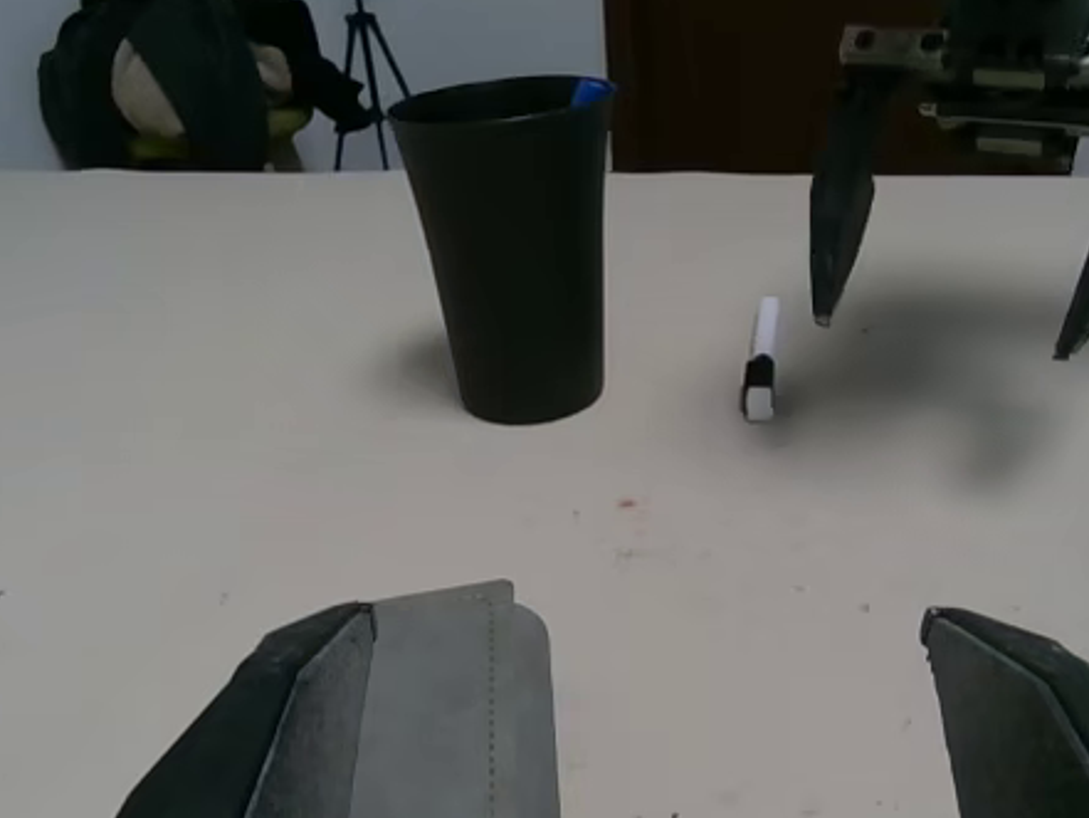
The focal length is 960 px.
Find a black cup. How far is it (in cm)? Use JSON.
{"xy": [502, 156], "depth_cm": 31.2}
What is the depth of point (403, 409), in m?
0.402
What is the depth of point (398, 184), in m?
0.718
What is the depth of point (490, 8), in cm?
208.4
